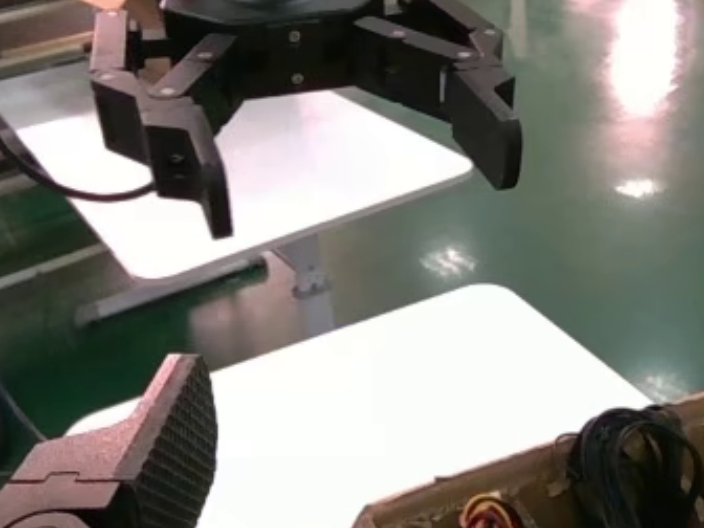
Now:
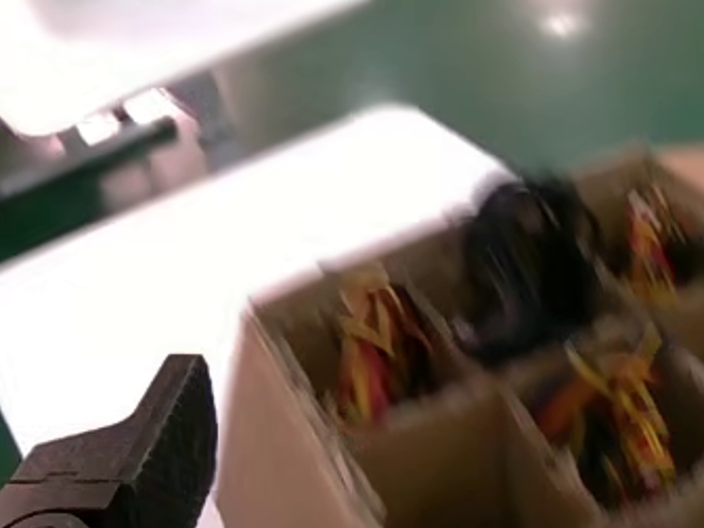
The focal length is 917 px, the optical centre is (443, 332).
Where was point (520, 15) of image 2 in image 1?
[603, 186]
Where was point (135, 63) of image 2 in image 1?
[246, 224]
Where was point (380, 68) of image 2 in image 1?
[465, 228]
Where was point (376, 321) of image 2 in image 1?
out of view
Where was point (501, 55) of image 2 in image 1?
[582, 221]
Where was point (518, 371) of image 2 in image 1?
out of view
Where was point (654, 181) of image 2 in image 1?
out of view
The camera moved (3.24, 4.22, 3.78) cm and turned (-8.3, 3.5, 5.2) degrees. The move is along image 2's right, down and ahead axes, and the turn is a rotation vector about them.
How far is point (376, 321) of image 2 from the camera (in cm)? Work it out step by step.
Match in image 1: out of view, so can't triangulate
Depth by eye ≈ 42.3 cm
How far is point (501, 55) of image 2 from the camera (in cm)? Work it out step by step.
Match in image 1: (582, 221)
Lens distortion: small
Corrected for the turn = (582, 221) rotated by (8.3, -3.5, -5.2) degrees = (511, 74)
Disparity in y = 74 - 55 = 19 px
Pixels from centre = 74 - 332 = -258 px
Depth = (focal length * move down - pixels from centre * move ahead) / disparity = (917 * 4.22 - (-258) * 3.78) / 19 = (3869.74 - (-975.24)) / 19 = 4844.98 / 19 = 255.0 cm
